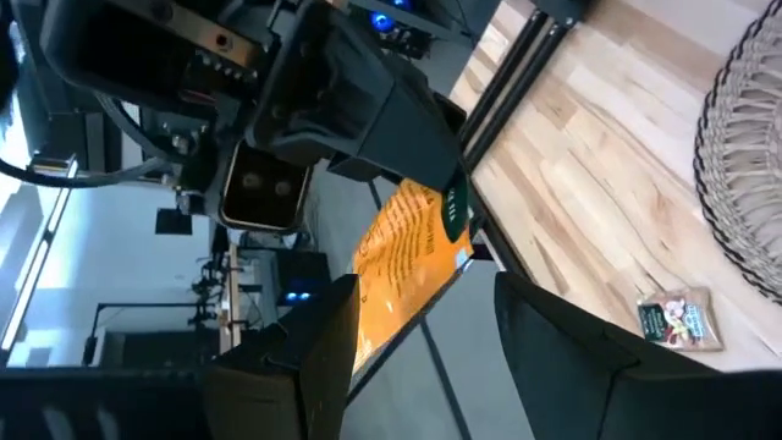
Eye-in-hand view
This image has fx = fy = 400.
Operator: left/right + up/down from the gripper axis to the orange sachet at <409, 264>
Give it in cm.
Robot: 0.5cm left / 0.2cm up
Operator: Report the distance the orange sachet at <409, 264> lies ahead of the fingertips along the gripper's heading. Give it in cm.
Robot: 1.3cm
